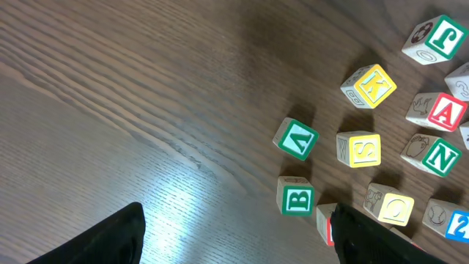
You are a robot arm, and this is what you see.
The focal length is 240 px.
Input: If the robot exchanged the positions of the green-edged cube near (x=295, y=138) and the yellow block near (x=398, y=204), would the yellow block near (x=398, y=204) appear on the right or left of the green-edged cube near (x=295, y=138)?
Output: Left
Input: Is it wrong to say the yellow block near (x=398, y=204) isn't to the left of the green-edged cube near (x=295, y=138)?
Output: No
